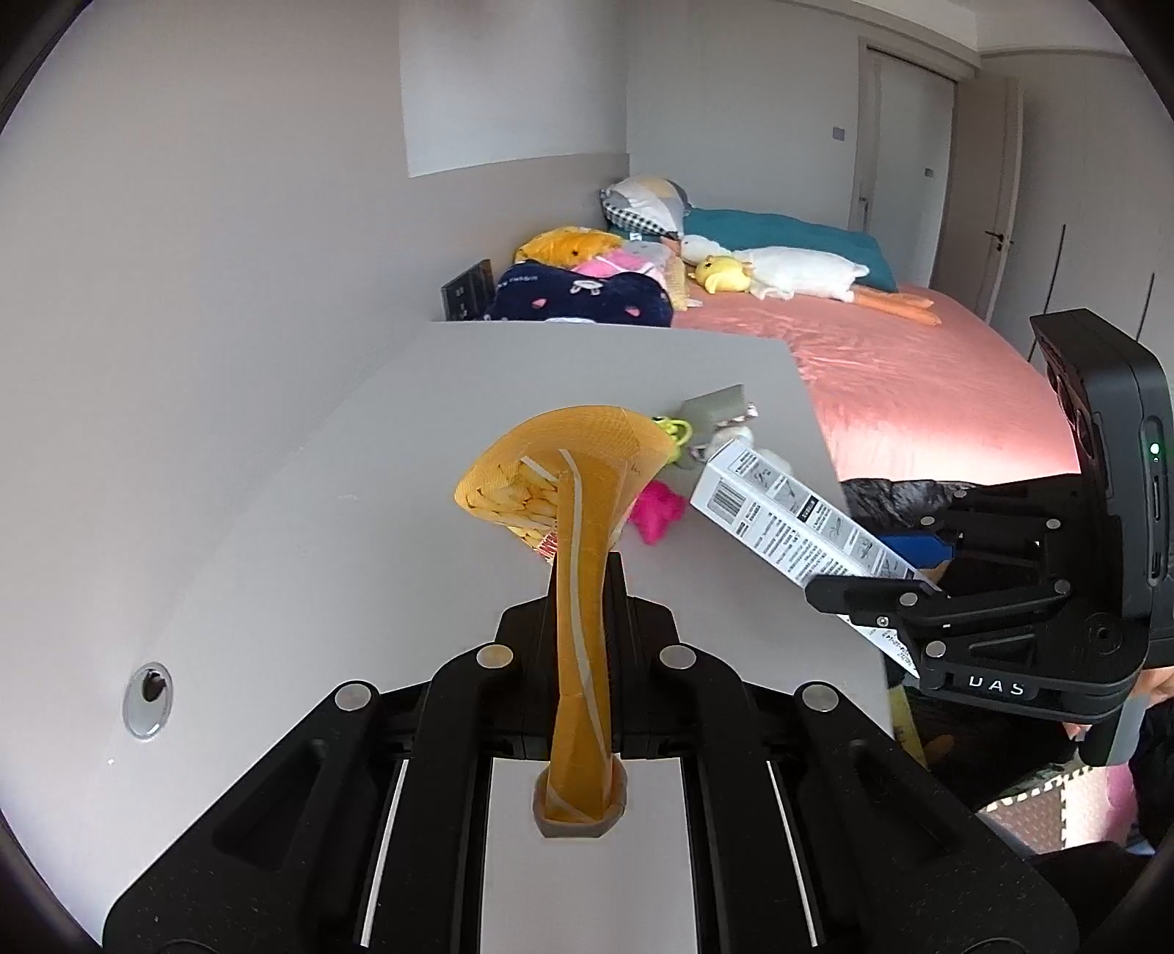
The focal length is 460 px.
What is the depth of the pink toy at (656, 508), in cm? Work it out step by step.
Actual span ≈ 3.3 cm
Edges: (637, 530), (673, 491)
Span in the image = √((673 - 637)² + (530 - 491)²) = 53 px
Depth = focal length · actual span / span in the image = 460 · 3.3 / 53 = 28.6 cm
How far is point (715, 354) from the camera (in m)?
0.495
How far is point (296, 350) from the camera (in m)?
0.364
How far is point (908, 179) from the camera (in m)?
2.712
